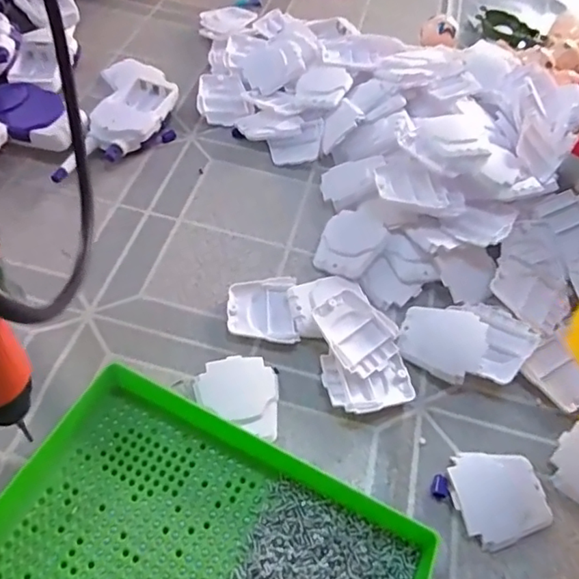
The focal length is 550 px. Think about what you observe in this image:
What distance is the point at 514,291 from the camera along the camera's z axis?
472 mm

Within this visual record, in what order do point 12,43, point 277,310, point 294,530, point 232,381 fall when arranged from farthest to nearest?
point 12,43 > point 277,310 > point 232,381 > point 294,530

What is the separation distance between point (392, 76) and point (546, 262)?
0.245m

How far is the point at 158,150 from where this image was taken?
552 millimetres

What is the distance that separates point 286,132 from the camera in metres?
0.564

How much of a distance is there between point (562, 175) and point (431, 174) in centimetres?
13.0

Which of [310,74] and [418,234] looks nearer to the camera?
[418,234]

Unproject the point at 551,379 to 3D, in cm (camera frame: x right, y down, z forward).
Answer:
(20.9, 7.0, 44.5)

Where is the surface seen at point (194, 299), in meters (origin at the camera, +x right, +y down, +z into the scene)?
(-0.079, 0.006, 0.459)

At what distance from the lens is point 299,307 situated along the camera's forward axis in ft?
1.477

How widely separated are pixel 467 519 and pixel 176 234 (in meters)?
0.321

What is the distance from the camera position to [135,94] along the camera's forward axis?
0.562m

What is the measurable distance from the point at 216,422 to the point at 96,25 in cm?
53.4

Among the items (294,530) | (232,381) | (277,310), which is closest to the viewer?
(294,530)

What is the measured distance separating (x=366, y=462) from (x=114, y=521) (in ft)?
0.565

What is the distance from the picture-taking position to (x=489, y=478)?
398 millimetres

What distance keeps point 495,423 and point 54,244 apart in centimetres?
38.7

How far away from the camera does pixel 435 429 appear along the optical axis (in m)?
0.419

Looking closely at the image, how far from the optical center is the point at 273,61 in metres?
0.600

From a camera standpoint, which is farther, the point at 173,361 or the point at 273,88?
the point at 273,88

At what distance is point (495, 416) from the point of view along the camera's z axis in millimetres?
430

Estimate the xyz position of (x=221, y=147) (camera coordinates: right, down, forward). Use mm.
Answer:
(-72, -150, 563)

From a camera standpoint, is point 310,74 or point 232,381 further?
point 310,74
